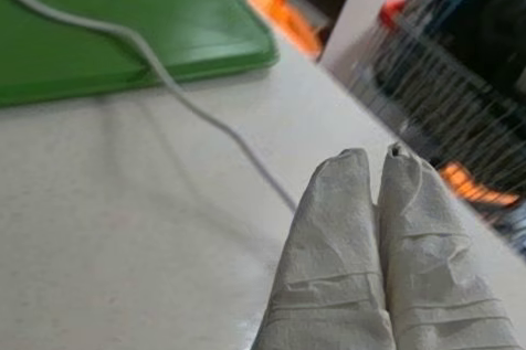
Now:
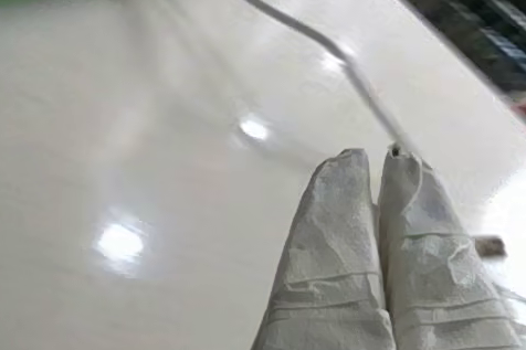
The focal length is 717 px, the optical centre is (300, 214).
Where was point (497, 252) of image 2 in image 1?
hidden
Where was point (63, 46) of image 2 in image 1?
[50, 137]
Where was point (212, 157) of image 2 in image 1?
[138, 213]
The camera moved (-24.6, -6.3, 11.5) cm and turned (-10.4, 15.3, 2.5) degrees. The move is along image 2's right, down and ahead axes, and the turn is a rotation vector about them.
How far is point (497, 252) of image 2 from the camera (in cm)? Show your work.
In image 1: hidden, so can't triangulate
Depth by eye: about 51.3 cm
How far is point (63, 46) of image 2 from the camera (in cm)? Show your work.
In image 1: (50, 137)
Lens distortion: small
With the camera's turn undone = (50, 137) rotated by (10.4, -15.3, -2.5) degrees = (-217, -4)
Shift in x = -217 - 63 = -280 px
Pixels from centre = -217 - 300 = -517 px
Depth = (focal length * move right - pixels from centre * move ahead) / shift = (717 * (-24.6) - (-517) * 11.5) / (-280) = (-17638.2 - (-5945.5)) / (-280) = -11692.7 / (-280) = 41.8 cm
